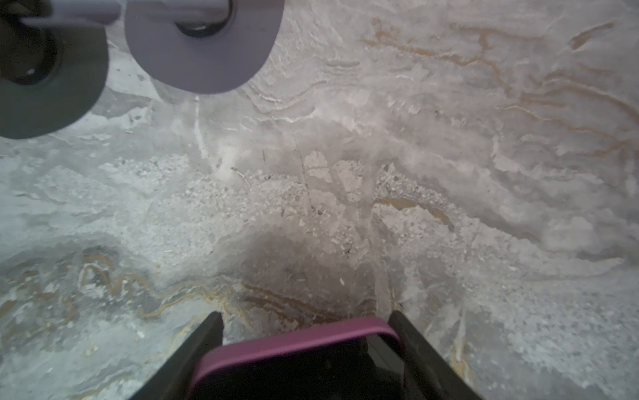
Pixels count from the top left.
The camera is separated from the surface at (183, 43) by 11.8 centimetres.
The depth of the surface at (221, 229) is 11.4 centimetres.
The surface at (86, 331) appears at a camera distance of 11.4 centimetres.
Relative to the camera, the surface at (123, 127) sits at a depth of 11.8 centimetres.
In camera coordinates, the surface at (138, 75) has a depth of 11.9 centimetres.
Taking depth into account, the surface at (114, 181) and the surface at (138, 75) are 5.4 centimetres apart.
